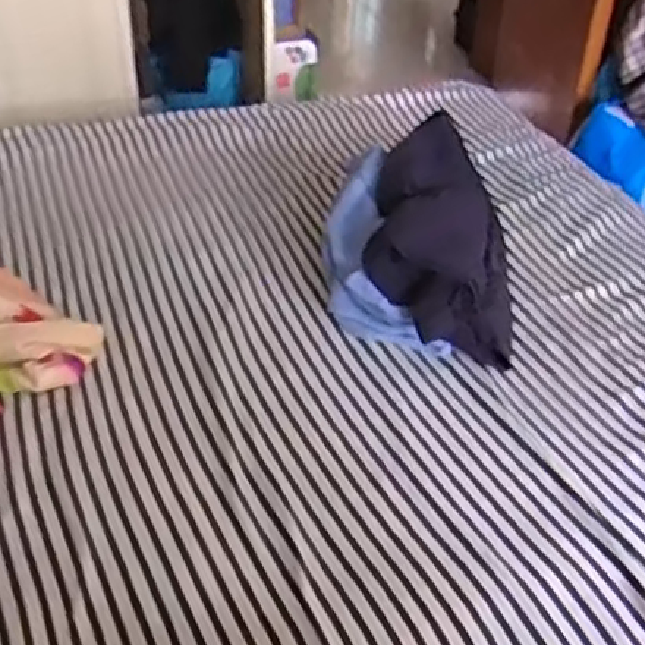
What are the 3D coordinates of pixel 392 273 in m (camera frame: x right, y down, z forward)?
(0.084, -0.058, 1.038)

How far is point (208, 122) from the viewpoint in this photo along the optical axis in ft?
5.59

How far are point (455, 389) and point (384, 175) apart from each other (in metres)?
0.31

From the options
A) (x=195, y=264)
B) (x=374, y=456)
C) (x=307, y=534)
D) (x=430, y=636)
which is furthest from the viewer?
(x=195, y=264)

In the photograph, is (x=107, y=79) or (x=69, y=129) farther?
(x=107, y=79)

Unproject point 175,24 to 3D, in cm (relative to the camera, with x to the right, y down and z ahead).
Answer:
(-34.9, -70.4, 210.7)

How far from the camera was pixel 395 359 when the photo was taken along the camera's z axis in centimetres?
104.5

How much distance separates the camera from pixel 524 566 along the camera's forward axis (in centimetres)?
78.4

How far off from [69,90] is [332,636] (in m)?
1.64

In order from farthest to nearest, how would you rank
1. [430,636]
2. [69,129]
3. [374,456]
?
[69,129], [374,456], [430,636]

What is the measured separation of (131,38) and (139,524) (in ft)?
4.94

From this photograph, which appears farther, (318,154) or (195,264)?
(318,154)

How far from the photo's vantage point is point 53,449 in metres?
0.92

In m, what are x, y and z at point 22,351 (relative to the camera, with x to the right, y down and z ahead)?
(-0.350, 0.034, 1.001)

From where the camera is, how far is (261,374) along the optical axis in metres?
1.03

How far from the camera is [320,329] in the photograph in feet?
3.60

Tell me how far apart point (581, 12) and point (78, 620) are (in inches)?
89.17

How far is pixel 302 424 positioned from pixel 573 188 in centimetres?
70.5

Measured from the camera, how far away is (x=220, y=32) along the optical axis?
223.3 cm

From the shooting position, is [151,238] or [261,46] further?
[261,46]

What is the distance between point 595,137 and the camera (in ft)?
6.87

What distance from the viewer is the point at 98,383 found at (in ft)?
3.30

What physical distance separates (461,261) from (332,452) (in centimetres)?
29.0
